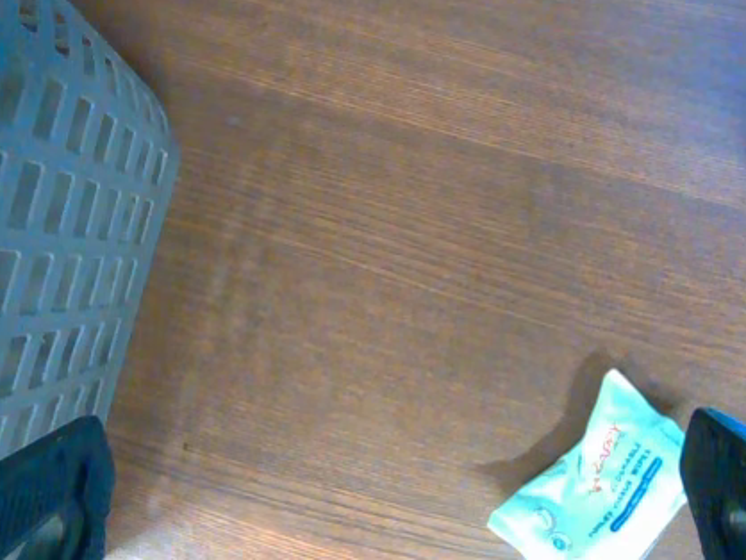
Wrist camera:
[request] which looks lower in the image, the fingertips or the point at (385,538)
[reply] the point at (385,538)
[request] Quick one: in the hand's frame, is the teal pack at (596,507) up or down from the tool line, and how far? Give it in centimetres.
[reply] down by 21.8 cm
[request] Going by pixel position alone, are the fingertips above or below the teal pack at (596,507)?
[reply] above
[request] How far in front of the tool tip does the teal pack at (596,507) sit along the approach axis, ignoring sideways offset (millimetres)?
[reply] 166 mm
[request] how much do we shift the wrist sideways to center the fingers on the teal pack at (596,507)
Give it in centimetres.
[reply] right by 11.6 cm
